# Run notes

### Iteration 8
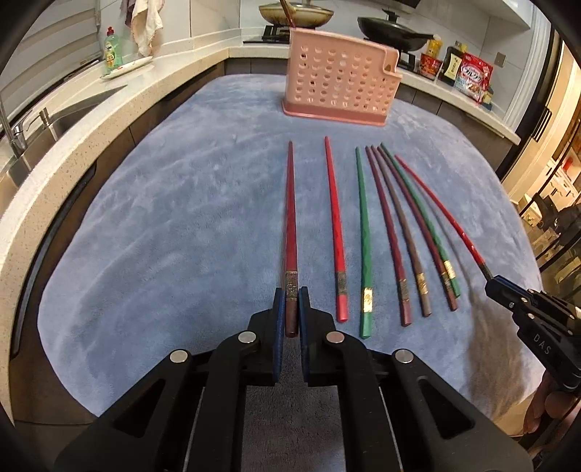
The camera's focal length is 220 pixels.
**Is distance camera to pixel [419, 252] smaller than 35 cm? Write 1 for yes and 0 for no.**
1

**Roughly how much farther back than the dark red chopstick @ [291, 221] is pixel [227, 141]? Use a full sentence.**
Pixel [227, 141] is farther from the camera than the dark red chopstick @ [291, 221] by 6.9 cm.

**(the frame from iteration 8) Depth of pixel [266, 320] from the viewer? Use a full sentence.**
Pixel [266, 320] is at a depth of 9.4 cm.

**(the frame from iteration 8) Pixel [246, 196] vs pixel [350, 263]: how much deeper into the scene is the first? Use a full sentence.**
Compared with pixel [350, 263], pixel [246, 196] is farther from the lens by 2.8 cm.


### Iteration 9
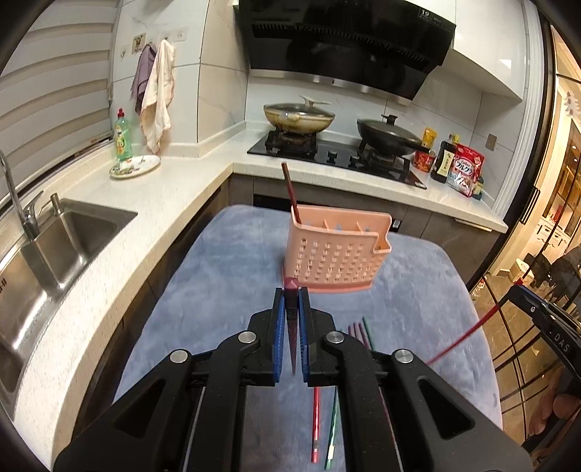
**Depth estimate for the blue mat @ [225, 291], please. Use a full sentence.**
The blue mat @ [225, 291] appears at a camera distance of 38.4 cm.


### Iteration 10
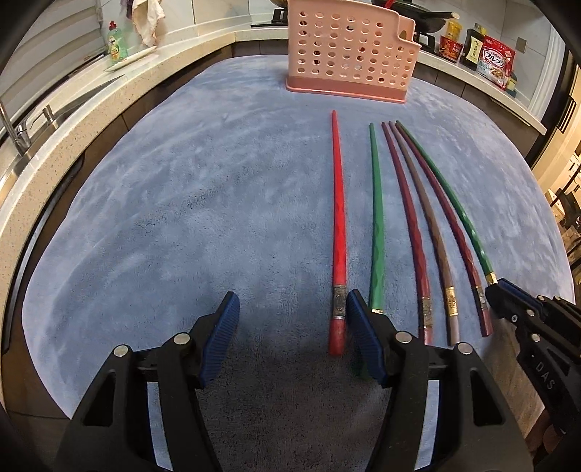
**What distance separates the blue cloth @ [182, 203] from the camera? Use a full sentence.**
The blue cloth @ [182, 203] lies at roughly 15.5 cm from the camera.

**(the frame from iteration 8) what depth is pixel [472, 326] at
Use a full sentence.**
Relative to the camera, pixel [472, 326] sits at a depth of 15.4 cm.

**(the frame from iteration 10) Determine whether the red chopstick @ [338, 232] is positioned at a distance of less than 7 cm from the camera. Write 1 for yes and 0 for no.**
0

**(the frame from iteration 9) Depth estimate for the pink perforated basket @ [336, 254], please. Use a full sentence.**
In camera coordinates, the pink perforated basket @ [336, 254] has a depth of 35.7 cm.

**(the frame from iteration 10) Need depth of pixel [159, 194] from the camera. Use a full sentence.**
From the look of it, pixel [159, 194] is 16.0 cm from the camera.

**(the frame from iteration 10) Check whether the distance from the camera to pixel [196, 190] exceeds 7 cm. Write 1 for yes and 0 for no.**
1

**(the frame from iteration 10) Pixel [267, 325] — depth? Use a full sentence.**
Relative to the camera, pixel [267, 325] sits at a depth of 11.4 cm.

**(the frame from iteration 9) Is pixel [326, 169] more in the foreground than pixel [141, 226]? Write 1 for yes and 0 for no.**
0

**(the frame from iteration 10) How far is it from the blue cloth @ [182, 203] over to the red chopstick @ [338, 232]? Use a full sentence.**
The red chopstick @ [338, 232] lies at a distance from the blue cloth @ [182, 203] of about 11.7 cm.

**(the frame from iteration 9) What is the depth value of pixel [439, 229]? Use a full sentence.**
The distance between the lens and pixel [439, 229] is 81.4 cm.

